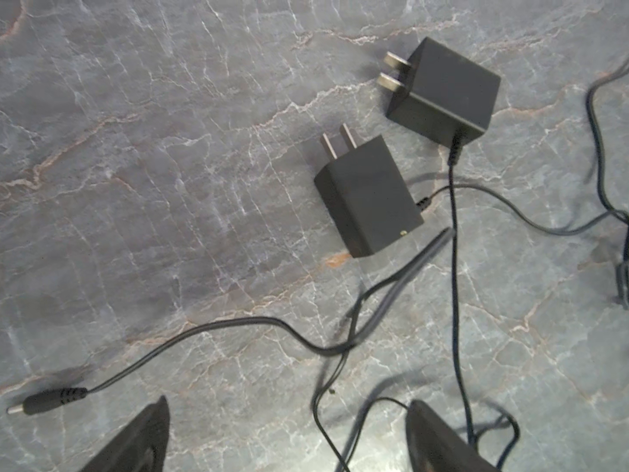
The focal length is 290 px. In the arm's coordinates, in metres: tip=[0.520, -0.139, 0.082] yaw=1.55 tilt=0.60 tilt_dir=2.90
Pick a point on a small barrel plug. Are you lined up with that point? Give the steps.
Small barrel plug: pixel (49, 402)
Spot straight below the gripper: (259, 371)
Error right in the image ~ -0.101 m
Error up in the image ~ -0.009 m
Image right, in the arm's axes = (cos(yaw), sin(yaw)) = (cos(1.55), sin(1.55)) = (0.021, 1.000)
Image up, in the arm's axes = (-sin(yaw), cos(yaw)) = (-1.000, 0.021)
Move = error right * image right + error up * image up = -0.101 * (0.021, 1.000) + (-0.009) * (-1.000, 0.021) = (0.007, -0.101) m
Target = tip + move = (0.520, -0.139) + (0.007, -0.101) = (0.527, -0.240) m
Distance to move = sqrt(0.007**2 + (-0.101)**2) = 0.101 m
Lined up (within 0.02 m)? 0.101 >= 0.02, so no
